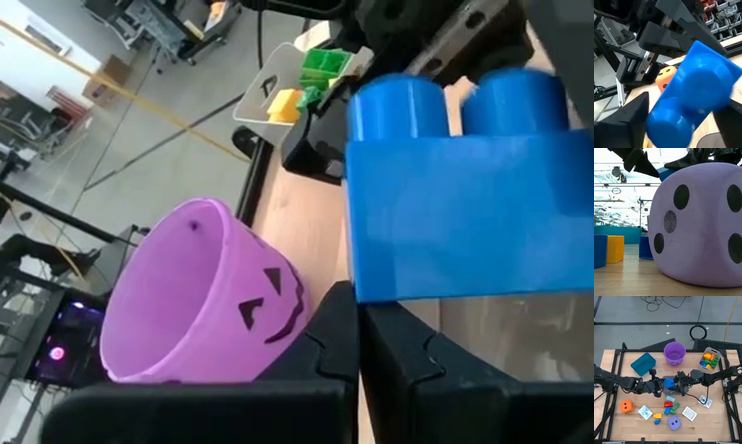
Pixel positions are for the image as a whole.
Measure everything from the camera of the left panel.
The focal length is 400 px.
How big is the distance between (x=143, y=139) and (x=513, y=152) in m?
4.537

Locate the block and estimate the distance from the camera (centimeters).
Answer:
(490, 202), 9.2 centimeters

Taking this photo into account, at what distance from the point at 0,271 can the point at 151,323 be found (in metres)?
2.758

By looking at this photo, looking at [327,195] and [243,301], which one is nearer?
[243,301]

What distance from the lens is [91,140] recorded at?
5.366 meters

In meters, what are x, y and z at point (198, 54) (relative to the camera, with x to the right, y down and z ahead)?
(-1.070, -1.831, 4.431)

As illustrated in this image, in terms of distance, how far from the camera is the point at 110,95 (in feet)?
18.649

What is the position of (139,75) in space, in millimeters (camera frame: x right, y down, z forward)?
(-2103, -1958, 5443)

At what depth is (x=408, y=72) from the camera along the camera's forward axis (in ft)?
0.535

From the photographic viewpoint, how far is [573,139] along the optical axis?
93mm

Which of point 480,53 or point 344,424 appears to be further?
point 480,53

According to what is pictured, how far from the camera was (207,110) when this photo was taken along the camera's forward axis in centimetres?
345.7

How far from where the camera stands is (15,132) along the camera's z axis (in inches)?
192.93

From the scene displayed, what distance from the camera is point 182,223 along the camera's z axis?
42.2cm

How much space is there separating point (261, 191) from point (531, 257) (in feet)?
1.652

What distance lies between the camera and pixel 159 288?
435 mm

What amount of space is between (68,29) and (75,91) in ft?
2.345

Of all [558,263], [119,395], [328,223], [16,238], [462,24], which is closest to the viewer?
[119,395]
